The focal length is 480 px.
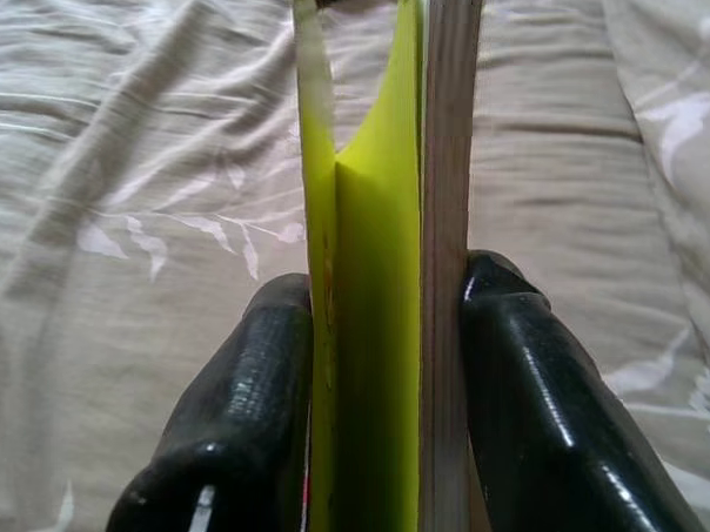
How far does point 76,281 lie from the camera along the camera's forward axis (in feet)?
0.78

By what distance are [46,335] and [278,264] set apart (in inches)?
4.50

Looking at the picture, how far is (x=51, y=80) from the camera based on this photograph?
12.57 inches

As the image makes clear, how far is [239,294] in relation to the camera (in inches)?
9.12

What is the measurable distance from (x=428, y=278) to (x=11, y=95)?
1.168 feet

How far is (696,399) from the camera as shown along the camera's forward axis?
0.18 m

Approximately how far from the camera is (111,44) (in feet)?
1.10

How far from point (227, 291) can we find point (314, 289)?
0.488 ft

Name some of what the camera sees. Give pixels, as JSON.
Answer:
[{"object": "book", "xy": [388, 280]}]

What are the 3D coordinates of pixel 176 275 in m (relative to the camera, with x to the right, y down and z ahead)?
(-0.091, 0.005, 0.238)

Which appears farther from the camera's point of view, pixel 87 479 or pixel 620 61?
pixel 620 61

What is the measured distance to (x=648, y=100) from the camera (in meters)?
0.24

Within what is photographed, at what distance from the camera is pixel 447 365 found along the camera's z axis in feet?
0.27

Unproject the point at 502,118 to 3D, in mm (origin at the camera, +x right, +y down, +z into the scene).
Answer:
(86, -87, 274)

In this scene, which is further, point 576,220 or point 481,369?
point 576,220

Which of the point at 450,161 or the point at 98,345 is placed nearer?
the point at 450,161

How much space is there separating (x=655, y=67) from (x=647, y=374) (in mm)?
158

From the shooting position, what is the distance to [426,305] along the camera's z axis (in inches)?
3.19
